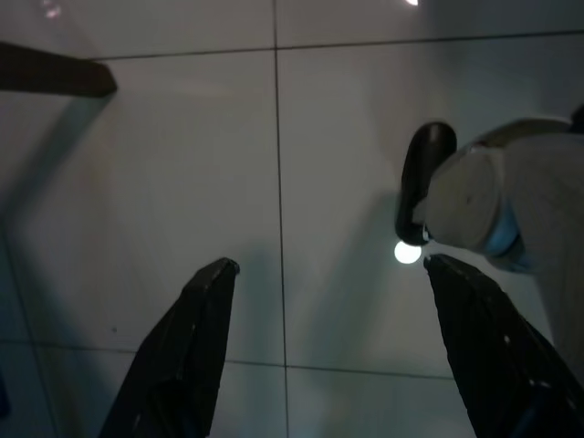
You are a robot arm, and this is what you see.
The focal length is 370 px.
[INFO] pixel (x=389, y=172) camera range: 59.6 centimeters.
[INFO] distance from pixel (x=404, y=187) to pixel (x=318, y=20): 27.7 centimeters.
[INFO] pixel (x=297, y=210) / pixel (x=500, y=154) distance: 43.5 centimeters.
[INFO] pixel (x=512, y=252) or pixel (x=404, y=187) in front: Pixel (x=512, y=252).
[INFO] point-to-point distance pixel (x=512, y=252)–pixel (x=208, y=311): 19.6 centimeters.
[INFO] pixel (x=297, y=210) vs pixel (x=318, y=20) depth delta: 9.2 centimeters.
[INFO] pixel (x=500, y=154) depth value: 21.1 centimeters.
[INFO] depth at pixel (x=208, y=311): 8.5 centimeters.
